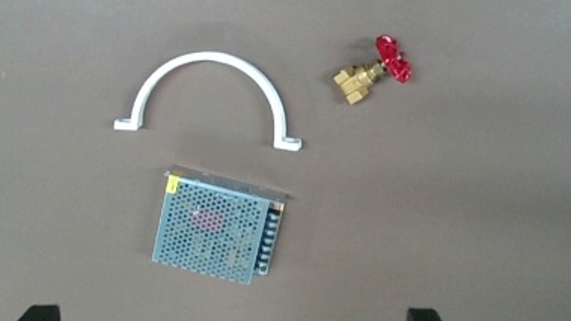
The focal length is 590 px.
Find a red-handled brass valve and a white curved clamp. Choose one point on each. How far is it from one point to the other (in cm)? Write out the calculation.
Red-handled brass valve: at (353, 79), depth: about 59.2 cm
White curved clamp: at (125, 124), depth: about 61.7 cm
Difference across the image: about 24.1 cm
Depth difference = 61.7 - 59.2 = 2.5 cm
Total distance = sqrt(difference across the image^2 + depth difference^2) = sqrt(24.1^2 + 2.5^2) = 24.2 cm
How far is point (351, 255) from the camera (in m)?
0.648
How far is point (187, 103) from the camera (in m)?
0.633
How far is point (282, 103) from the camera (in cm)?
62.5
